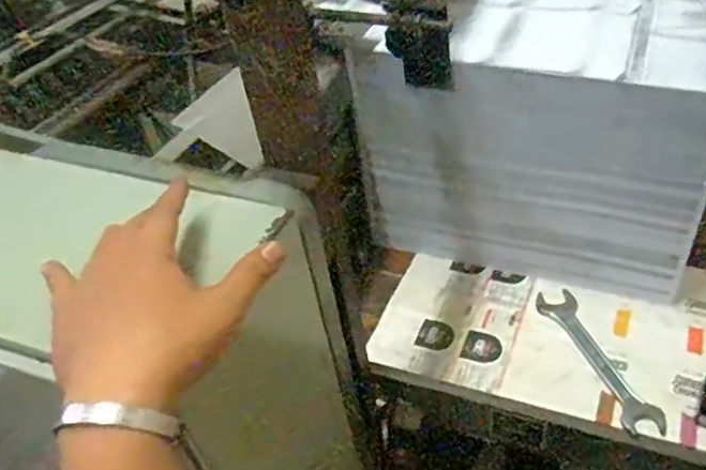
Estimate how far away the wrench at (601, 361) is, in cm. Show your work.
Edges: (556, 303), (660, 436)
True size across the view ≈ 22.1 cm
Size in pixels = sqrt((660 - 556)^2 + (436 - 303)^2) = 169 px
Focal length ≈ 610 px
Depth = focal length * true size / size in pixels = 610 * 22.1 / 169 = 79.8 cm
